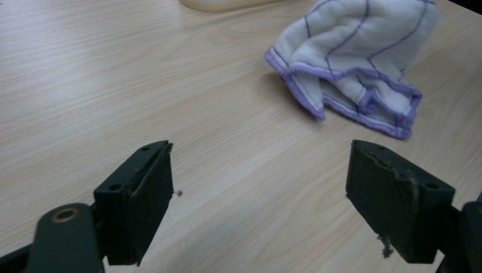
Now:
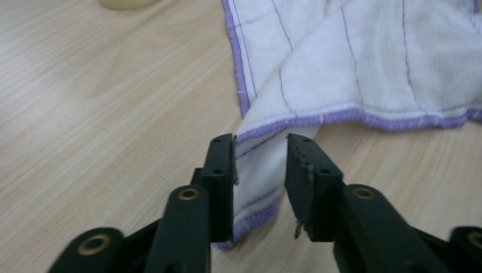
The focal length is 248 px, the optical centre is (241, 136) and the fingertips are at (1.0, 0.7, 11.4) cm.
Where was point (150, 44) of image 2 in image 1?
[212, 39]
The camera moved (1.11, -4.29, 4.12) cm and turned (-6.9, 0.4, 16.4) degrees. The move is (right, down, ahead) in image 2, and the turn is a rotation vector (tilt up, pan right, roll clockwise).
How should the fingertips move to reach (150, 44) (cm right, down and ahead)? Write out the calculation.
Match in image 1: (212, 39)
Lens distortion: small
Without the rotation = (212, 39) rotated by (6.9, -0.4, -16.4) degrees = (177, 16)
Shift in y = 16 - 44 = -28 px
Pixels from centre = 16 - 136 = -120 px
Depth = (focal length * move down - pixels from centre * move ahead) / shift = (248 * (-4.29) - (-120) * 4.12) / (-28) = (-1063.92 - (-494.4)) / (-28) = -569.52 / (-28) = 20.3 cm
Right of the camera = (x - centre x) * depth / focal length = (150 - 241) * 20.3 / 248 = -7.4 cm
Down from the camera = (y - centre y) * depth / focal length = (44 - 136) * 20.3 / 248 = -7.5 cm
Offset = (right, down, depth) - fingertips = (-7.4, -7.5, 20.3) - (1.0, 0.7, 11.4) = (-8.4, -8.2, 8.9) cm
Would the fingertips close on that exact spot? no
